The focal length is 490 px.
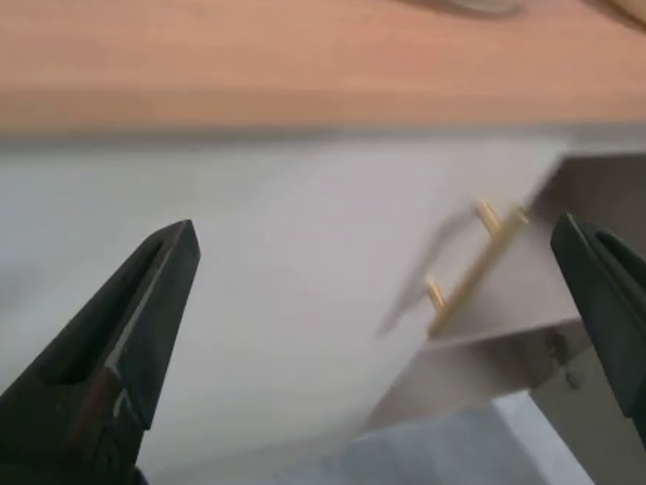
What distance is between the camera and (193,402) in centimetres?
44.2

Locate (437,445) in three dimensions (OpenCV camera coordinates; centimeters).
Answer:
(21.7, 38.4, 89.6)

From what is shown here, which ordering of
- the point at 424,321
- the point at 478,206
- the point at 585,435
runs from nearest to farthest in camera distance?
1. the point at 478,206
2. the point at 424,321
3. the point at 585,435

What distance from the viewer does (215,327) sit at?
1.141 feet

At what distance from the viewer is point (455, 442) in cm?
90.8

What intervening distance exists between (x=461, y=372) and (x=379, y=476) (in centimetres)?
23.5

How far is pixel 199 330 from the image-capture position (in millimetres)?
348

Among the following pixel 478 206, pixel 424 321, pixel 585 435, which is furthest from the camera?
pixel 585 435

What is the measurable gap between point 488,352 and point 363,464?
0.304 metres

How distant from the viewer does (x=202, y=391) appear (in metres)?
0.430

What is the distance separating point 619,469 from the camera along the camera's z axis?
0.714 meters

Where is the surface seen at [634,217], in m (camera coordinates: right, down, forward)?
(0.431, -0.035, 0.651)

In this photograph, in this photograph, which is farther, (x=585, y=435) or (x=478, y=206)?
(x=585, y=435)

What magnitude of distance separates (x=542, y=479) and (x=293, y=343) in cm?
77.1

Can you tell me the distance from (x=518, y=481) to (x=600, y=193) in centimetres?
56.0

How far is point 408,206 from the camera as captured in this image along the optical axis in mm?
293

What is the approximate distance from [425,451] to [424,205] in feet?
2.391

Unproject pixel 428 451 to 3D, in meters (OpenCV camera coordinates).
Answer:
(0.197, 0.390, 0.885)

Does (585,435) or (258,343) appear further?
(585,435)

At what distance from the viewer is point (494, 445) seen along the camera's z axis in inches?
36.31

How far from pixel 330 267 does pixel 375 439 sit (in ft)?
2.180

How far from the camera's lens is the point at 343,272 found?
332 mm
